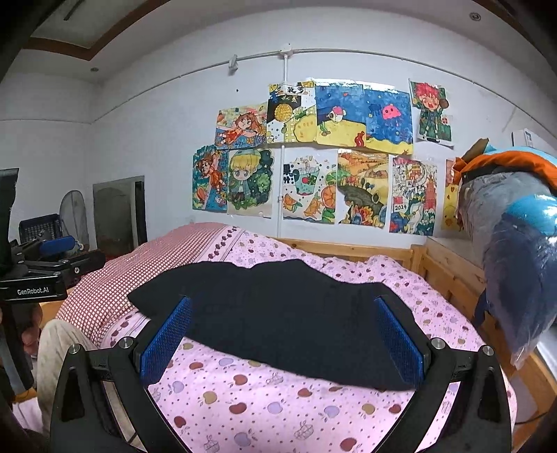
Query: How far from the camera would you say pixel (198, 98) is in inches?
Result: approx. 41.0 inches
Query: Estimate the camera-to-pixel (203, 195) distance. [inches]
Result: approx. 45.2 inches
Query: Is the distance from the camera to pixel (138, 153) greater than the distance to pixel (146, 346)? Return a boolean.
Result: true
